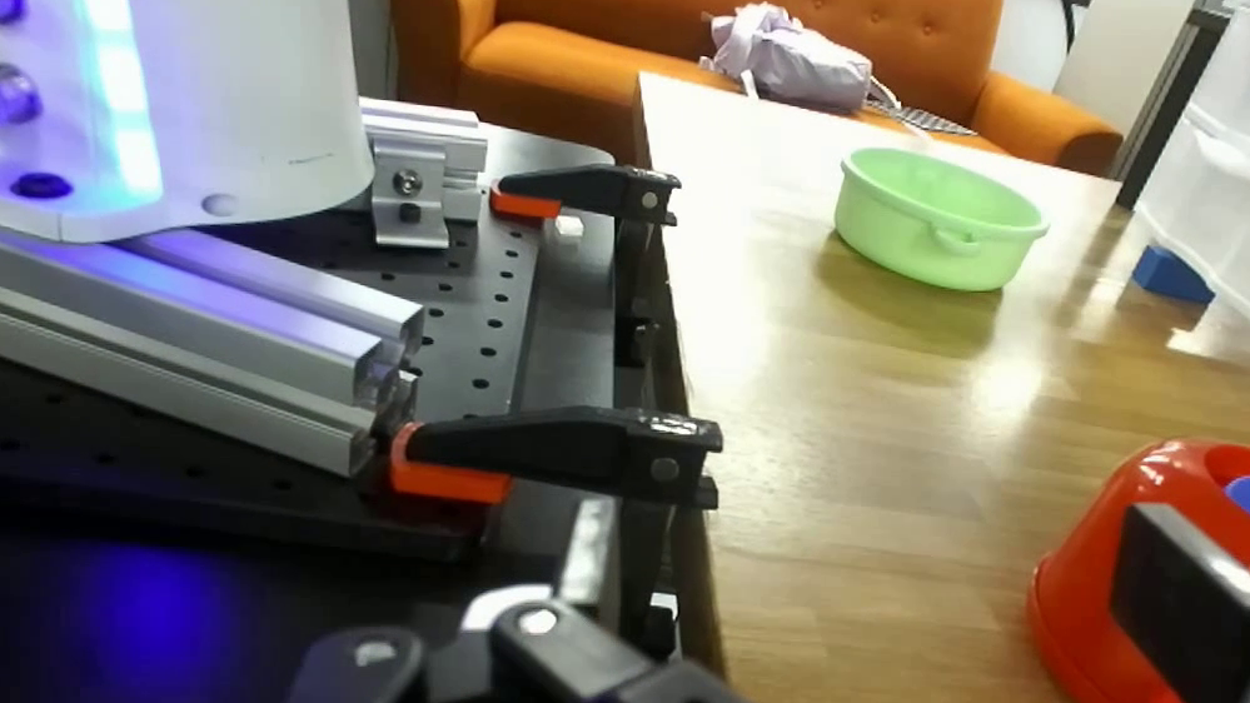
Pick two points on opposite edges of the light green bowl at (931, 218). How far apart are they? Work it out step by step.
Actual size ≈ 13.5 cm
Edge pixels: (841, 187), (1025, 254)
Size in pixels = √((1025 - 841)² + (254 - 187)²) = 196 px
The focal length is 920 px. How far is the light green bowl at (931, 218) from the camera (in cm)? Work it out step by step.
Depth = focal length · actual size / size in pixels = 920 · 13.5 / 196 = 63.4 cm
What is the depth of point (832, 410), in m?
0.45
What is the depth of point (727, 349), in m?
0.48
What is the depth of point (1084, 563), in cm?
31.8
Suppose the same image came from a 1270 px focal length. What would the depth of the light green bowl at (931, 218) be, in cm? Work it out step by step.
Depth = focal length · actual size / size in pixels = 1270 · 13.5 / 196 = 87.5 cm
